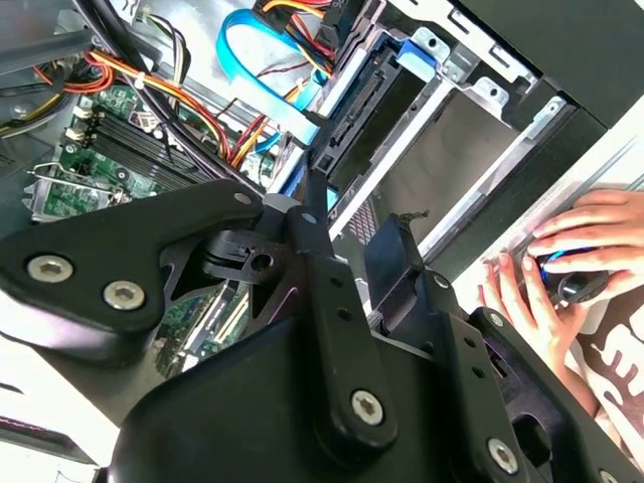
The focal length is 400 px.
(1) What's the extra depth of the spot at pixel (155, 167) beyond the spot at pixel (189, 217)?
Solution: 24cm
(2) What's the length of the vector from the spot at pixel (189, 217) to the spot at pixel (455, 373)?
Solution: 7cm
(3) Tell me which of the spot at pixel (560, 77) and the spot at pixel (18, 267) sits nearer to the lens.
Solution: the spot at pixel (18, 267)
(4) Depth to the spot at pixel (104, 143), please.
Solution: 32cm
